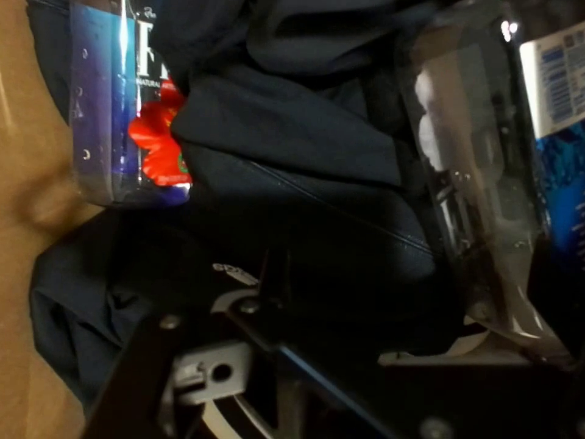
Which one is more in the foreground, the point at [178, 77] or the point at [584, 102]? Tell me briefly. the point at [584, 102]
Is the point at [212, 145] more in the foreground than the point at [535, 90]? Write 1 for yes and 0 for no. 0
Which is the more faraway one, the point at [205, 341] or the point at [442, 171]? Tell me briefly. Probably the point at [442, 171].
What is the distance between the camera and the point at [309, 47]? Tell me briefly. About 18.6 cm from the camera.
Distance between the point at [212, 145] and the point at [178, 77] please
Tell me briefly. My estimate is 5.6 cm.
